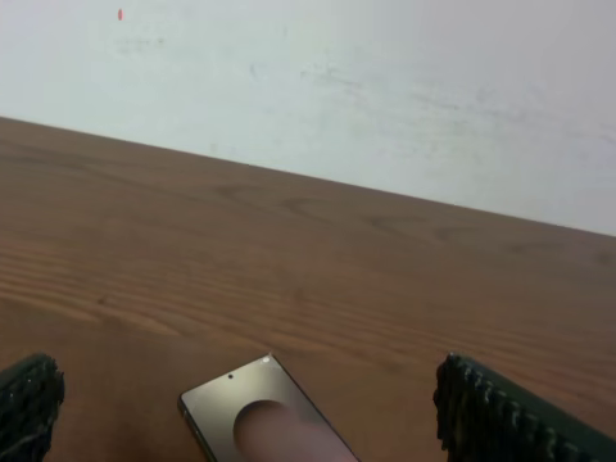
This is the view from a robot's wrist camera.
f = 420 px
the slim rectangular phone height off gripper centerline, wrist view = 5.8 in down
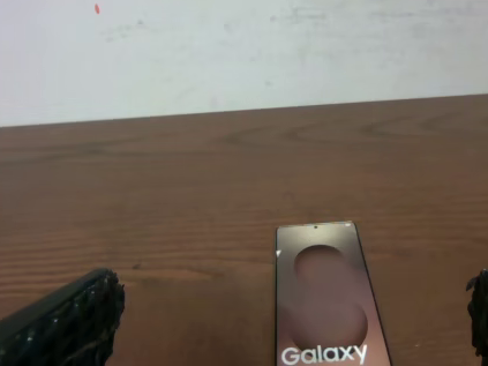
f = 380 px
the slim rectangular phone height off gripper centerline, wrist view = 5.9 in down
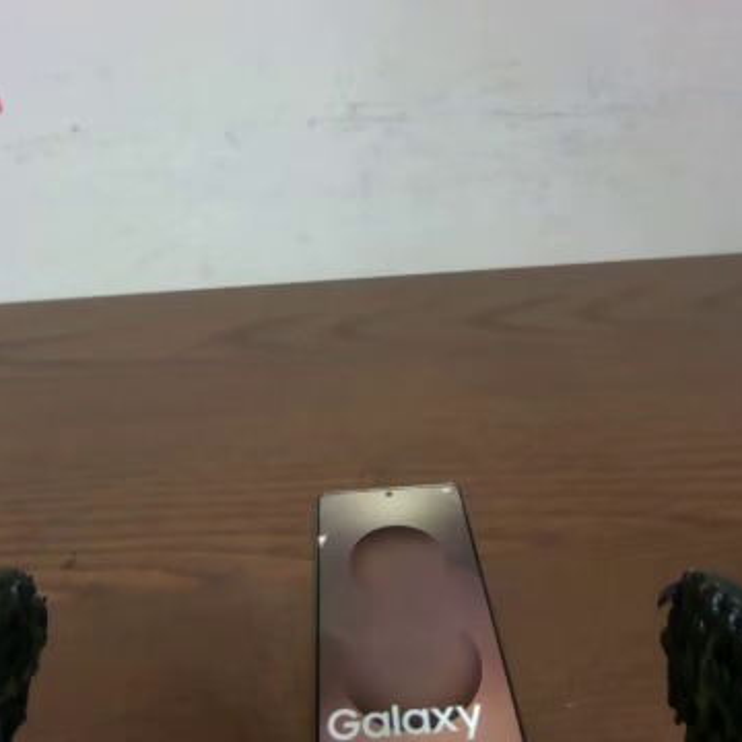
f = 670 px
the slim rectangular phone height off gripper centerline, wrist view = 5.9 in down
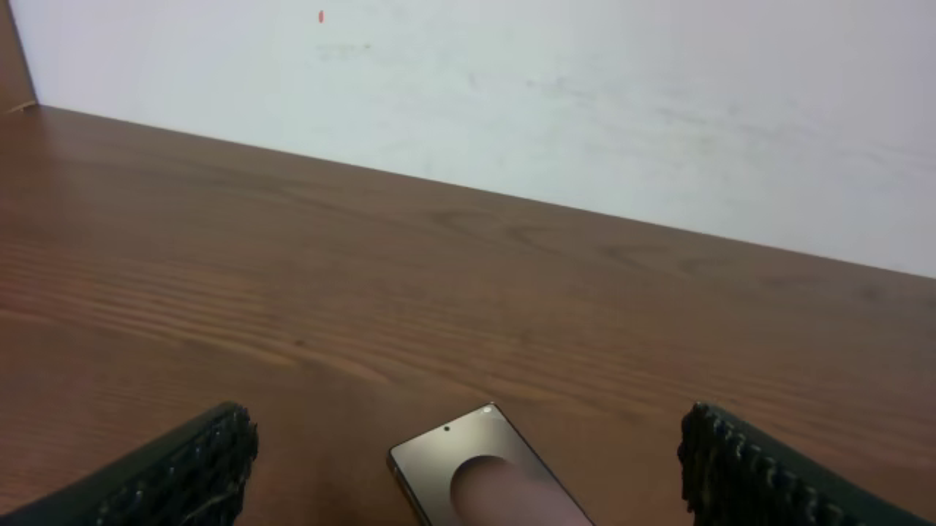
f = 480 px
the slim rectangular phone height off gripper centerline, wrist view = 5.8 in down
